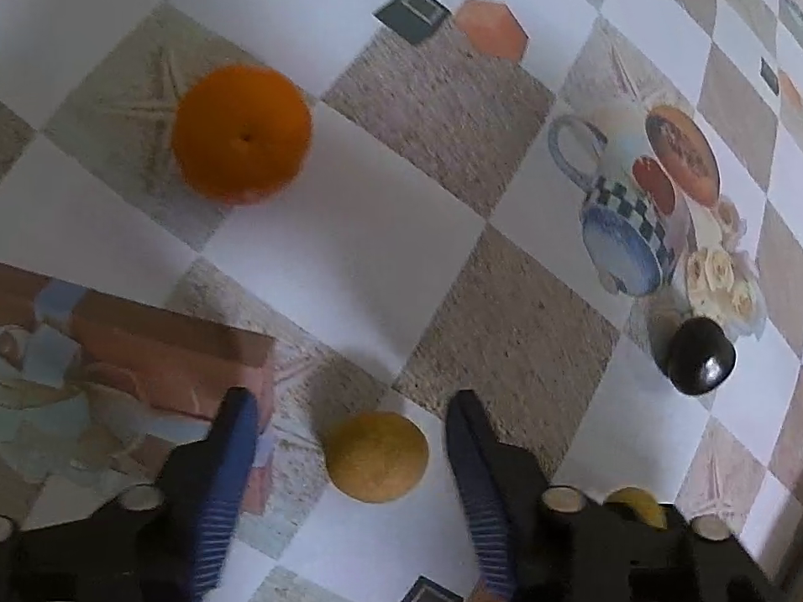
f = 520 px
Compared with the dark plum, does the orange at pixel 241,134 have more room between it and the photo's bottom edge? yes
If x increases rightward in the image, is the image x of the dark plum minus the image x of the orange at pixel 241,134 positive or negative? positive
If I poke the right side of the orange at pixel 241,134, as seen in the image, does it move closer to the dark plum? no
Reading the photo row by row from the bottom, which of the orange at pixel 241,134 or the dark plum would you reach first? the dark plum
